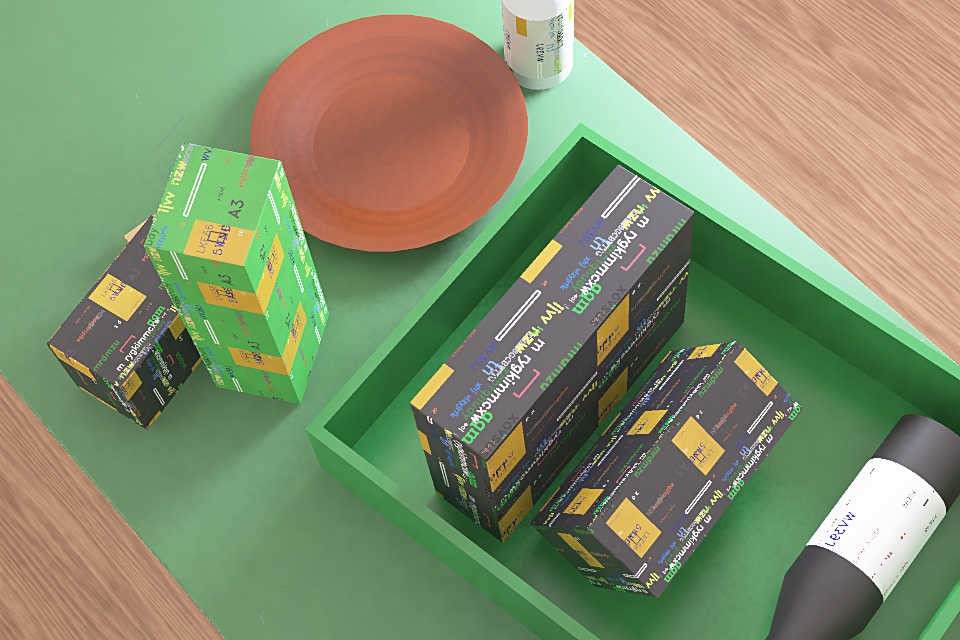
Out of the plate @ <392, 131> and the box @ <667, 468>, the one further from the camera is the plate.
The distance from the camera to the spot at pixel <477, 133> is 119 centimeters.
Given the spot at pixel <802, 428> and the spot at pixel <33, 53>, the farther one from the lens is the spot at pixel <33, 53>.
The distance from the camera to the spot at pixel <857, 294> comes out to 113 centimeters.
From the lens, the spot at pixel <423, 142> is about 120 centimeters away.
